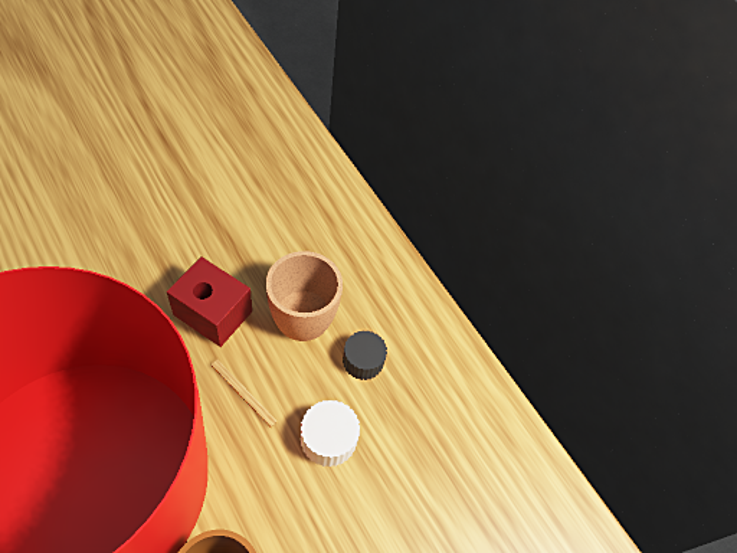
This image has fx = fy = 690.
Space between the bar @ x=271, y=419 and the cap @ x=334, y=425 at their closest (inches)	1.0
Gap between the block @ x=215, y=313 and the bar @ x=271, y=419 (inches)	0.6
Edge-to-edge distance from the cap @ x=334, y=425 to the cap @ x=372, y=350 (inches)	1.6
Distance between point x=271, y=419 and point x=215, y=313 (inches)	4.7
